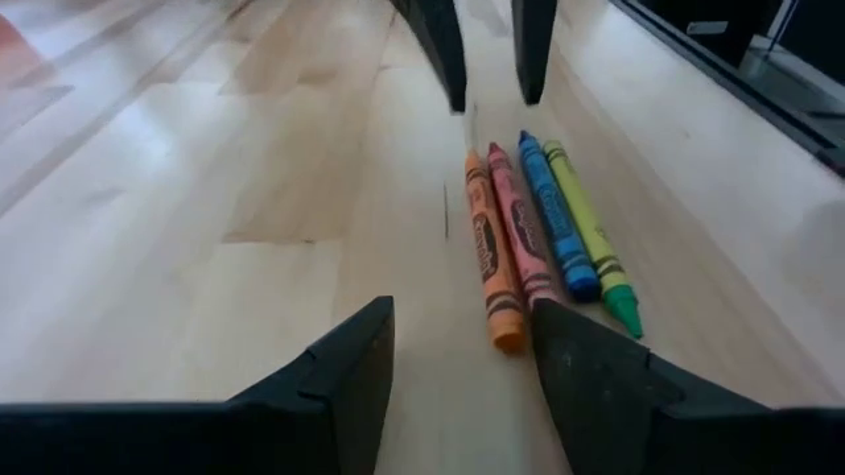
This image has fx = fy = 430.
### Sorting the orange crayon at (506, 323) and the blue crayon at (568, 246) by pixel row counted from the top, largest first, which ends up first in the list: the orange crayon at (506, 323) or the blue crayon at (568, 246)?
the orange crayon

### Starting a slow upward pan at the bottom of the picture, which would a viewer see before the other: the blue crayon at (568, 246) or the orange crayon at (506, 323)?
the orange crayon

